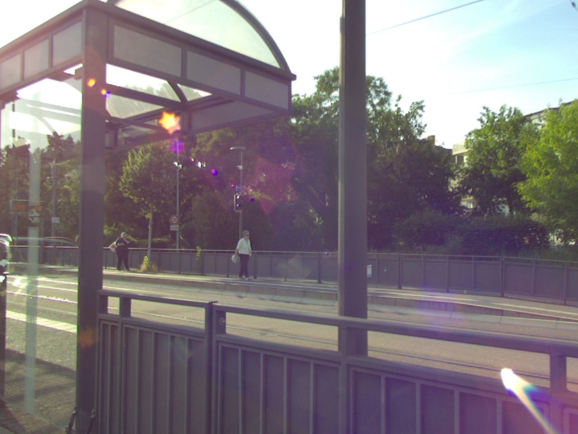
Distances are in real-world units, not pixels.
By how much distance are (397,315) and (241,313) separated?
11.1ft

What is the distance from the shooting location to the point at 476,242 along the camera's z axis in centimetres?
2367

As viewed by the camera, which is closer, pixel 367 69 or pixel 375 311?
pixel 367 69

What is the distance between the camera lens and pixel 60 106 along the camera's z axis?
4.20m

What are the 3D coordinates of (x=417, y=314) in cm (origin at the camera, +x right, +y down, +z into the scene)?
(274, 202, 1141)

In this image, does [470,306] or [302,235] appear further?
[302,235]

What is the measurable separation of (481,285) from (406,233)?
1414cm

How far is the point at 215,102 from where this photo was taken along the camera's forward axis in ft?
16.6

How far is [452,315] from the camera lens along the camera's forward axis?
10.9 metres

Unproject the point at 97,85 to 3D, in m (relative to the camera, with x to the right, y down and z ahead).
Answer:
(-1.10, -0.73, 3.07)

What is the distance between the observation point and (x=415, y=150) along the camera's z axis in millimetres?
32595

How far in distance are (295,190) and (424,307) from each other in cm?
1954

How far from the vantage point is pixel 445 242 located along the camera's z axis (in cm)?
2667

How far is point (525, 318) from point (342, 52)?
9.44 m

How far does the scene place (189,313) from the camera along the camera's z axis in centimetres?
1171

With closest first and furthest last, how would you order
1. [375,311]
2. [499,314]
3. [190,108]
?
[190,108], [499,314], [375,311]

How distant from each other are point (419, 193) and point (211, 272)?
16121 mm

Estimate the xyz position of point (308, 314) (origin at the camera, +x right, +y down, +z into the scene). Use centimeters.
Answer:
(43, 207, 1171)

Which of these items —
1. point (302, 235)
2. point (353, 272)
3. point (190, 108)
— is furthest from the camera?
point (302, 235)

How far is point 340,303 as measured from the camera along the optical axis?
12798mm

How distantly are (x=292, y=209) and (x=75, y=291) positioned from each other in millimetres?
16335

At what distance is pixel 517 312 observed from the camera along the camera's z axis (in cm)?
1015

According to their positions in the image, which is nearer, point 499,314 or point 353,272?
point 499,314
